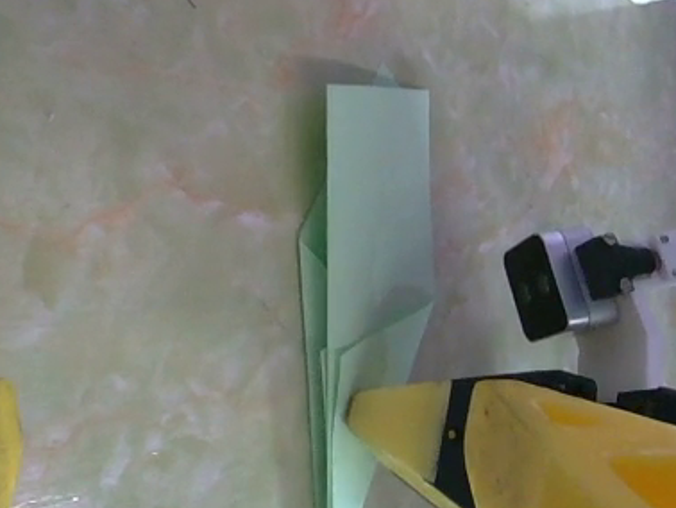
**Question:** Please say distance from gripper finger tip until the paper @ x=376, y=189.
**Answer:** 20.6 cm

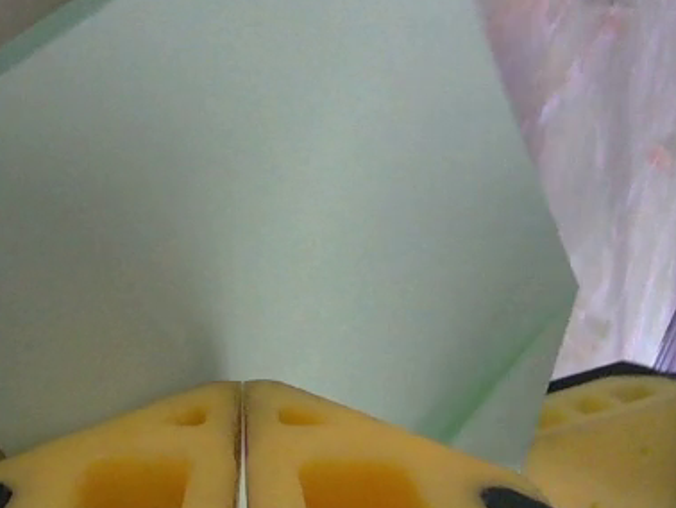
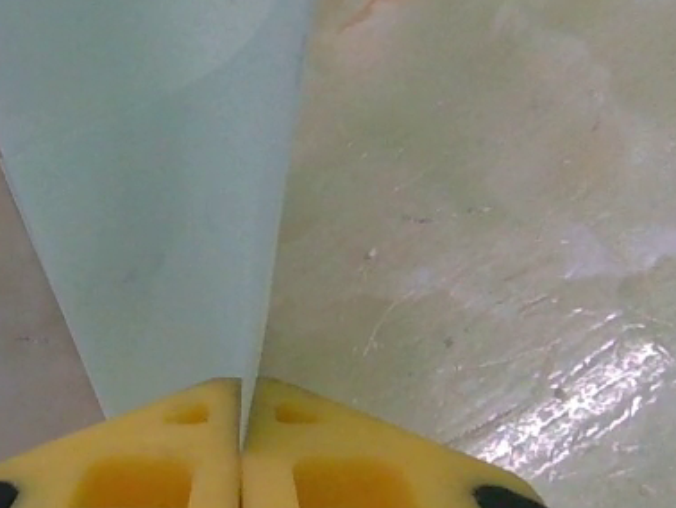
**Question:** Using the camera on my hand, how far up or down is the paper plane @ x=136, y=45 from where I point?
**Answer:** up by 3.5 cm

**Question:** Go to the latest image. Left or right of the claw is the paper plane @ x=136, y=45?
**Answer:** left

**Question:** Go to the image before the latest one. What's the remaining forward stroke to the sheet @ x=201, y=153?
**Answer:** 0.7 cm

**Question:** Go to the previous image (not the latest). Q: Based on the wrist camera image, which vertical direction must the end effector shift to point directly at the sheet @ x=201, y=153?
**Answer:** up

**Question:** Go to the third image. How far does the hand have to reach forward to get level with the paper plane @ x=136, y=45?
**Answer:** 3.2 cm

